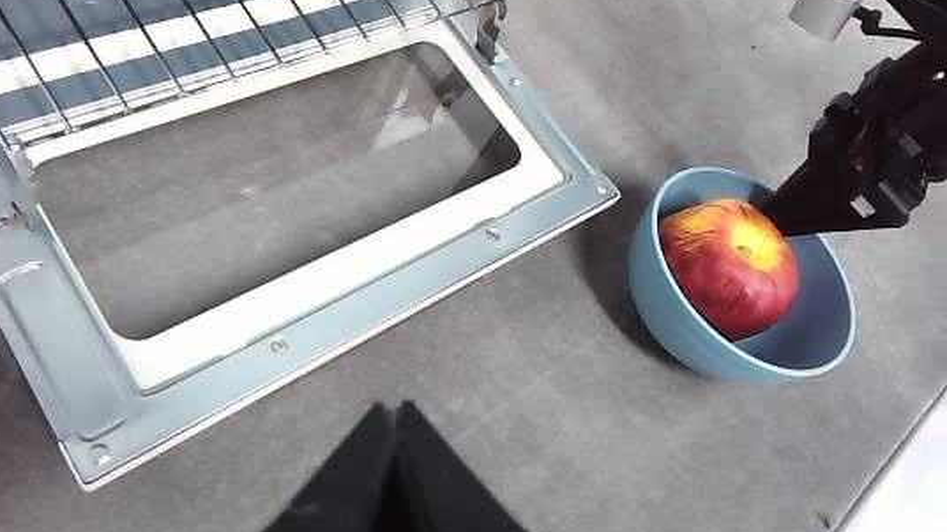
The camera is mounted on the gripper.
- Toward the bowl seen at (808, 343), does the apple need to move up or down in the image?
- down
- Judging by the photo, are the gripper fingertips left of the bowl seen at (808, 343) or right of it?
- left
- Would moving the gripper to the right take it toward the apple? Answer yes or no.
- yes
